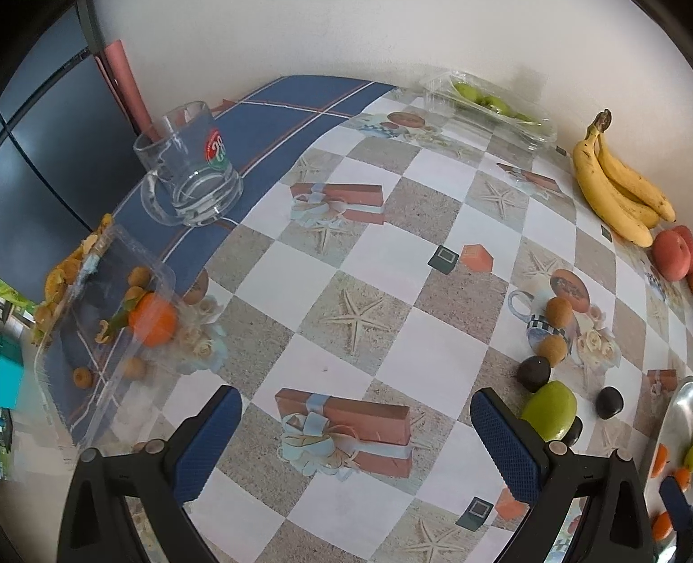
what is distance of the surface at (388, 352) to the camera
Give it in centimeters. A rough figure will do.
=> Approximately 19 centimeters
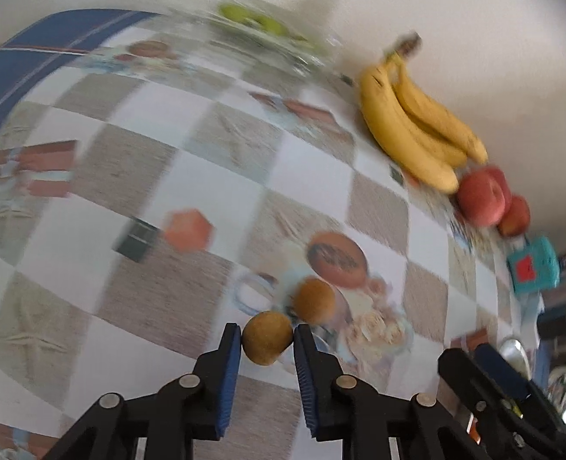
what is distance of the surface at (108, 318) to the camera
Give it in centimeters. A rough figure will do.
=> Approximately 11 centimeters
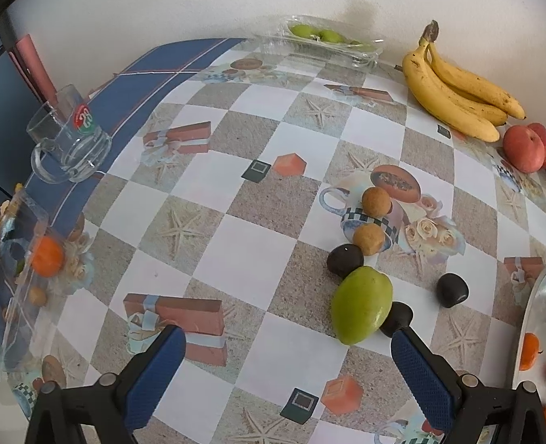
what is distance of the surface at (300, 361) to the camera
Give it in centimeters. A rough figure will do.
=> Approximately 15 centimeters
